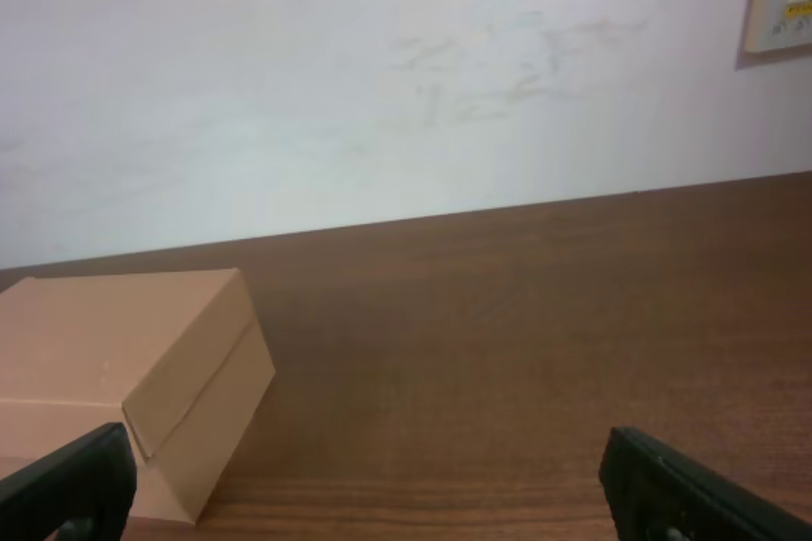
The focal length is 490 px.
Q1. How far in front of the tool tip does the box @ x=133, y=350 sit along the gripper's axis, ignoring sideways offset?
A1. 0.16m in the pointing direction.

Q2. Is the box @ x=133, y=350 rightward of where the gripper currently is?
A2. no

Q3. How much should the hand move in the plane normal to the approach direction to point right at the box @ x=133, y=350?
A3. Go 0.14m to the left and 0.09m down.

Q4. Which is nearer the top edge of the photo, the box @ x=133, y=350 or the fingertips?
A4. The box @ x=133, y=350 is nearer the top of the photo than the fingertips.

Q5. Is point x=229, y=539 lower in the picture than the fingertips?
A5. Yes.

